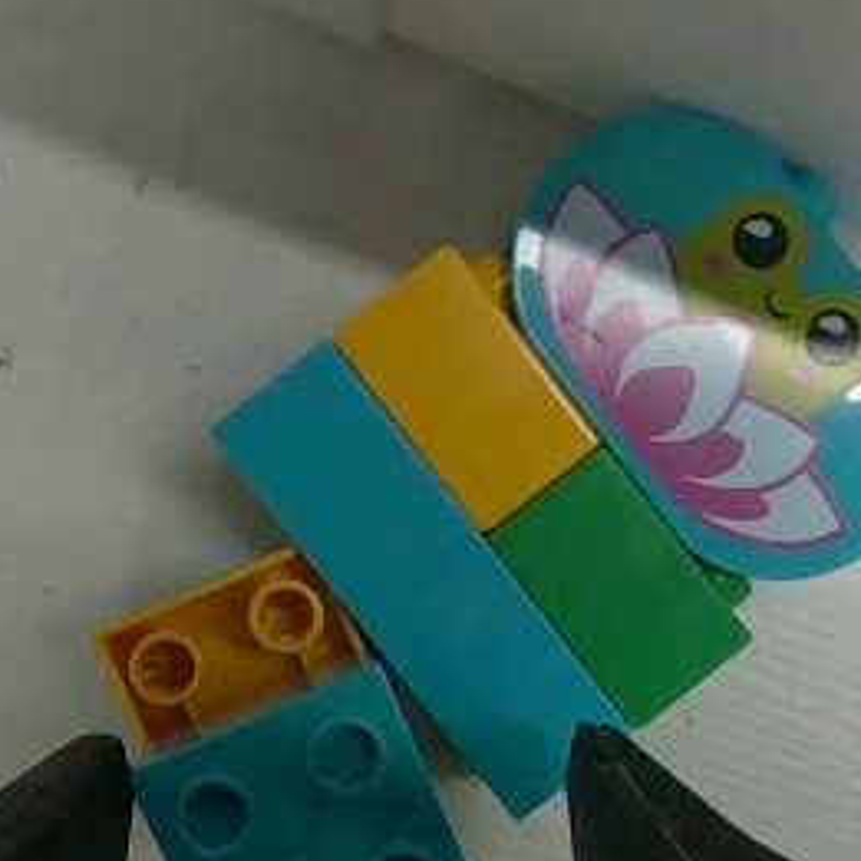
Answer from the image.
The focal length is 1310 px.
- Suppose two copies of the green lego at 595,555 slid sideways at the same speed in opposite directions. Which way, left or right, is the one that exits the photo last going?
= left
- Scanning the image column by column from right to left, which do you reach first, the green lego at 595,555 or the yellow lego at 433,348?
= the green lego
